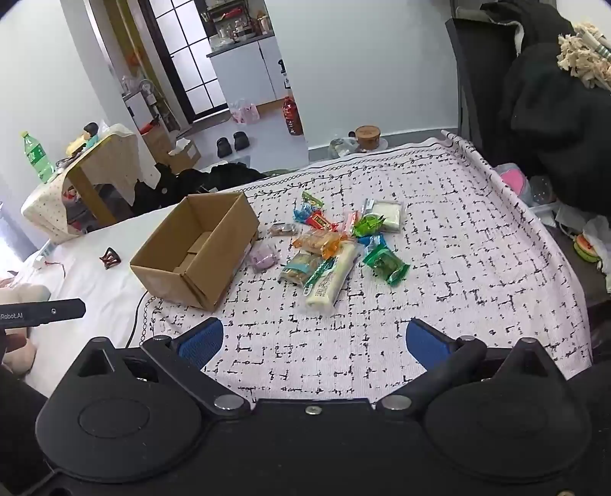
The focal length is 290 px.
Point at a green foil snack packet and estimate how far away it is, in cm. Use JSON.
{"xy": [389, 267], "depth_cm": 39.1}
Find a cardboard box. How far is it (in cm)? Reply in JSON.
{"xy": [217, 259], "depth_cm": 43.5}
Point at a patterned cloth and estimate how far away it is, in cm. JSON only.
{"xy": [488, 274], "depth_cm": 34.6}
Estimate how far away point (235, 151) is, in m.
2.026
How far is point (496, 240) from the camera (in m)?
0.382
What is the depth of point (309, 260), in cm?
43.2
